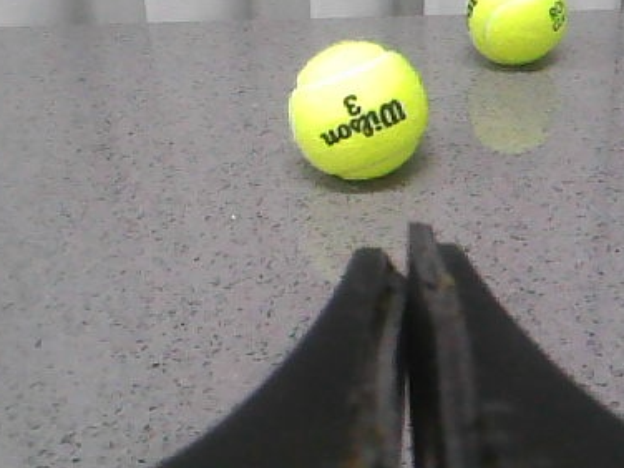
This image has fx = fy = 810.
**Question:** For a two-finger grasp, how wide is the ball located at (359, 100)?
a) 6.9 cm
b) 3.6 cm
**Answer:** a)

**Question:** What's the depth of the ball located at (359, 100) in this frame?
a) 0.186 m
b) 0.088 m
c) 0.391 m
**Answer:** c)

